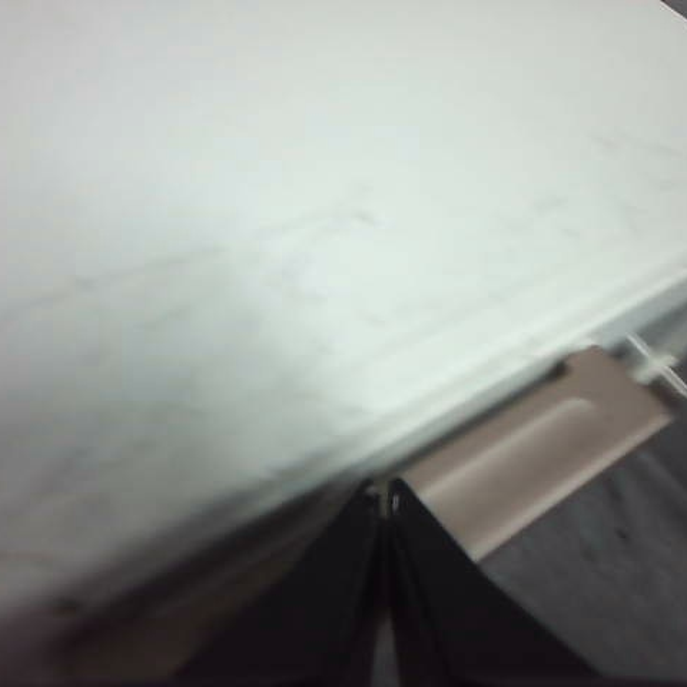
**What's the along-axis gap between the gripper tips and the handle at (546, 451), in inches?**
0.4 inches.

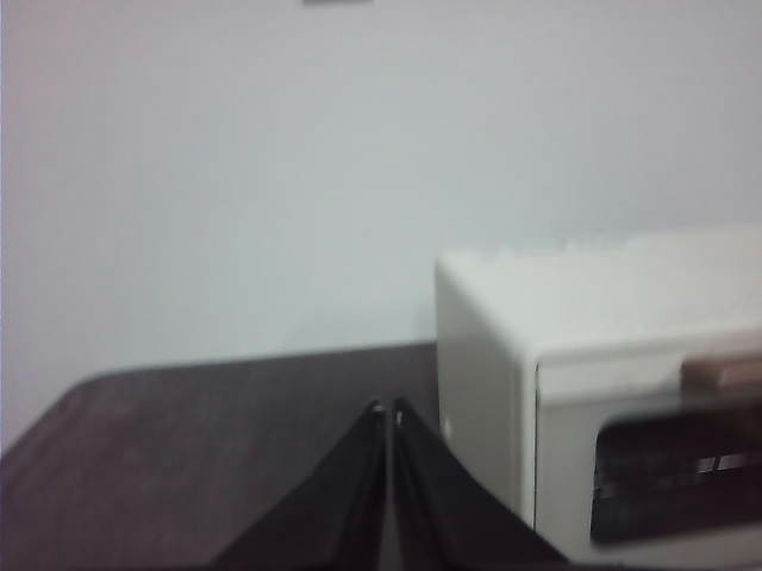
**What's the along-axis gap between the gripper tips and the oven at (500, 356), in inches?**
5.8 inches.

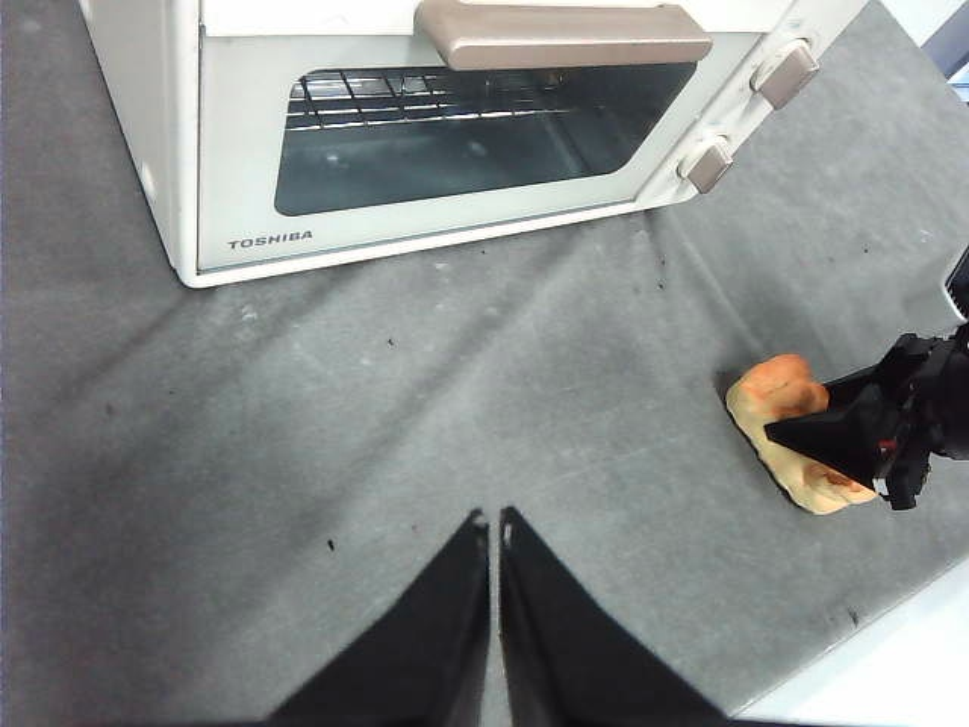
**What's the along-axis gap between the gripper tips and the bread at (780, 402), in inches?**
11.4 inches.

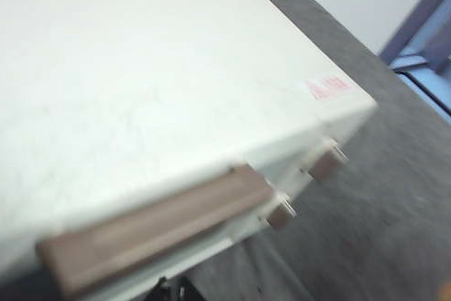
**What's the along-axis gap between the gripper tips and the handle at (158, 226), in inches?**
2.7 inches.

